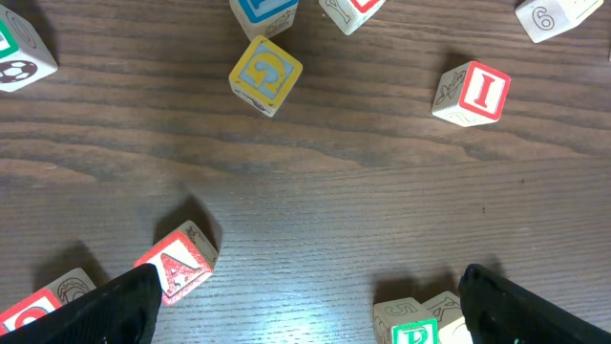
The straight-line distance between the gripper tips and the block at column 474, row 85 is 16 cm.
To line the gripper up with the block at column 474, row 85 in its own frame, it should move 10 cm to the right and 4 cm up.
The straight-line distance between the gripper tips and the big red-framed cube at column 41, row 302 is 14 cm.
